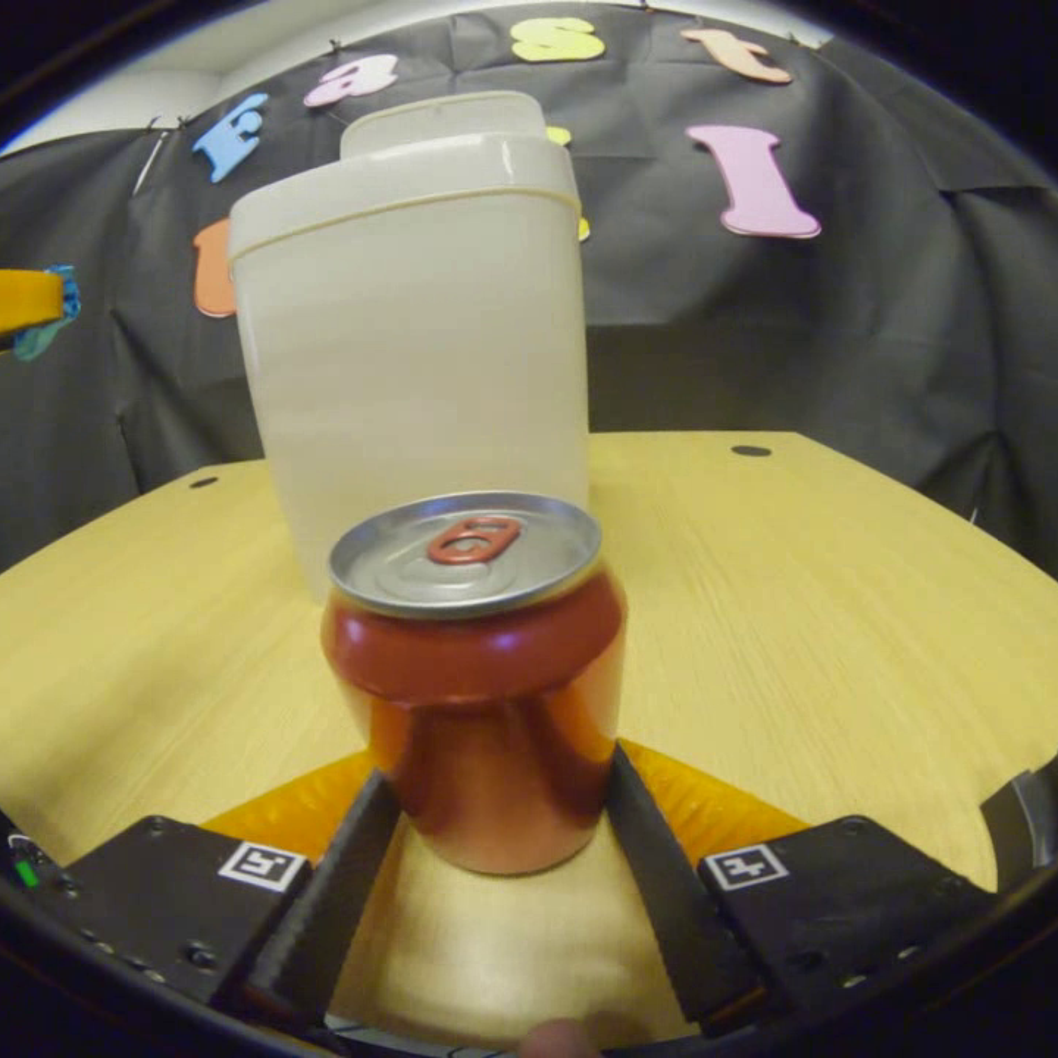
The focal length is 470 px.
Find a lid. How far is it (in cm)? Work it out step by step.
Location: (475, 553)
Opposite edges: (331, 572), (599, 538)
Size in the image = sqrt((599 - 331)**2 + (572 - 538)**2) = 270 px
True size ~ 5.3 cm
Distance from the camera = focal length * true size / size in the image = 470 * 5.3 / 270 = 9.2 cm
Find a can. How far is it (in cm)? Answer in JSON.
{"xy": [475, 619], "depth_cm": 7.7}
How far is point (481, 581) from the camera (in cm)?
8.1
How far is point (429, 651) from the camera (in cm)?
7.6
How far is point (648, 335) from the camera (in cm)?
62.0
